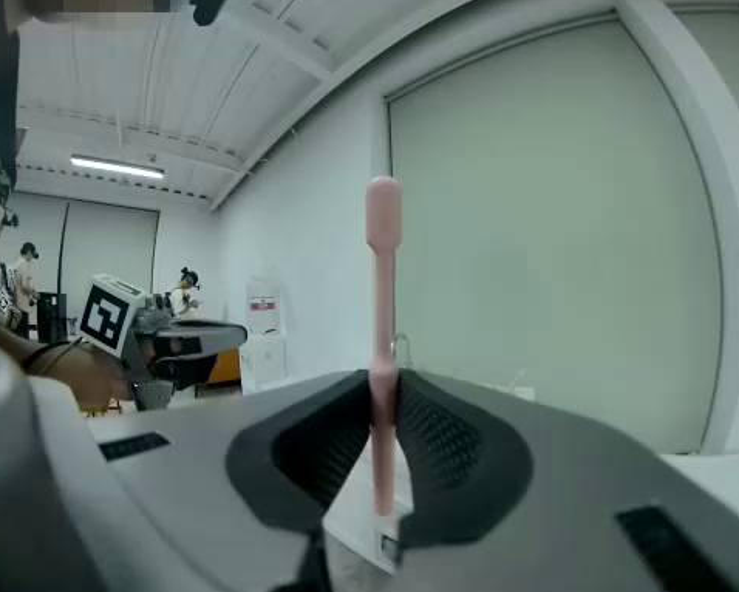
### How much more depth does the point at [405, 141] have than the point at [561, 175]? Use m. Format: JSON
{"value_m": 0.51}

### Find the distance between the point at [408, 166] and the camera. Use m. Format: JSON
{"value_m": 1.22}

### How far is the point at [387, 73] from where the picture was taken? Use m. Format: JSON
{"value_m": 1.07}

